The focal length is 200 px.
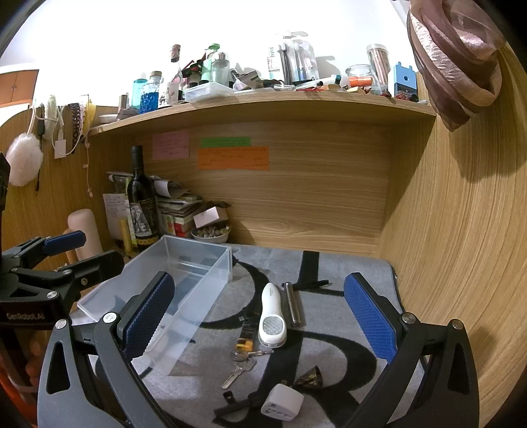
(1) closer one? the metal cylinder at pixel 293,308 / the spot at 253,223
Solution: metal cylinder at pixel 293,308
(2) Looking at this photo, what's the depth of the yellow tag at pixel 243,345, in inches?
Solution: 9.5
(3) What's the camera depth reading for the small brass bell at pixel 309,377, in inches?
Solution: 7.1
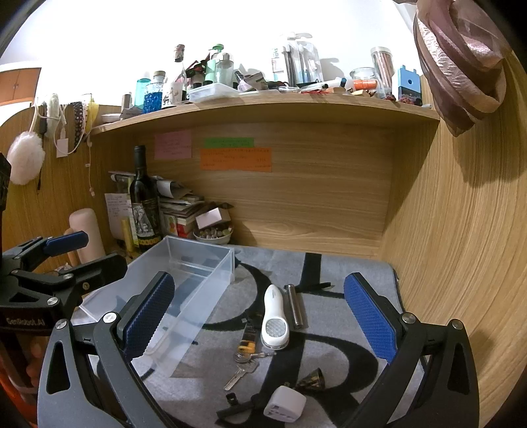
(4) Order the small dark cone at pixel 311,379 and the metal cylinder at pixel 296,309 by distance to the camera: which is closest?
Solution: small dark cone
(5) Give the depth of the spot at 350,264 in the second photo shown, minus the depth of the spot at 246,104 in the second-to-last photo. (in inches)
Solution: 5.6
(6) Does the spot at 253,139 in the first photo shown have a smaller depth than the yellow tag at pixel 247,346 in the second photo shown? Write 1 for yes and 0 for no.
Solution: 0
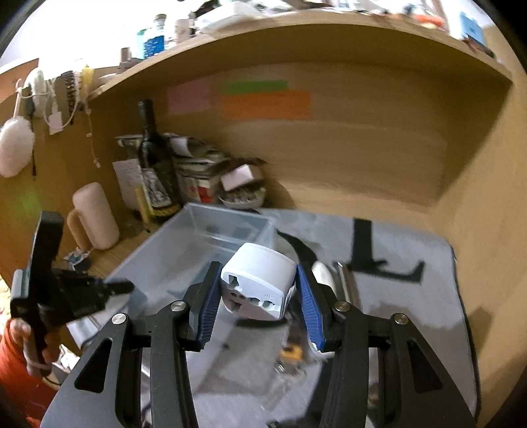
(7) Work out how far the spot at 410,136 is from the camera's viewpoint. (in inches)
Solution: 11.9
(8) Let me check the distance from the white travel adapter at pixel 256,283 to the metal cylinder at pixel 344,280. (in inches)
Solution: 8.6
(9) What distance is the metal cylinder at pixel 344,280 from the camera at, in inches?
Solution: 10.5
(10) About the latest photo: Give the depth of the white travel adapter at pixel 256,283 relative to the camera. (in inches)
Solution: 3.8
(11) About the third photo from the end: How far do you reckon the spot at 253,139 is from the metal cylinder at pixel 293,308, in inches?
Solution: 15.9
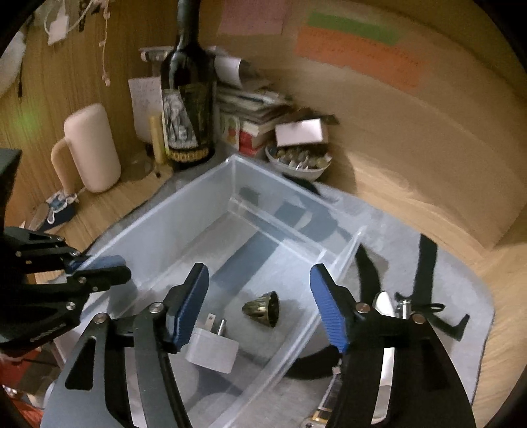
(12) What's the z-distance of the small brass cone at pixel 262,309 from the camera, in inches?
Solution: 6.3
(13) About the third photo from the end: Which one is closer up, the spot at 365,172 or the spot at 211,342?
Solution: spot at 211,342
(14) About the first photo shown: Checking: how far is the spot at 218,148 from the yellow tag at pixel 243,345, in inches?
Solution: 18.6
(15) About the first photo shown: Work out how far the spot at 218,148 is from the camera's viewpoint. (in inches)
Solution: 20.7
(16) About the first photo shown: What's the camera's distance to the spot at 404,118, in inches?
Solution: 10.3
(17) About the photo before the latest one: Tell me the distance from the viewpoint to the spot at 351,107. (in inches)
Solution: 12.9
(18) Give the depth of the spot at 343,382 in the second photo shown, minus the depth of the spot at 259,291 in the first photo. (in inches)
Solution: -7.6
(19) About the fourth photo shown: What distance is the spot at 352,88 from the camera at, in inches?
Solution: 9.7
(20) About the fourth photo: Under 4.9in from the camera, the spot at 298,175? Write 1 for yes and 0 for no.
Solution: 0
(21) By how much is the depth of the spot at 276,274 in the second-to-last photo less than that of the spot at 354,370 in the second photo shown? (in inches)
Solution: 3.8
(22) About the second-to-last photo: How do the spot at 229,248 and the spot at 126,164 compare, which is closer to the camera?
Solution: spot at 229,248
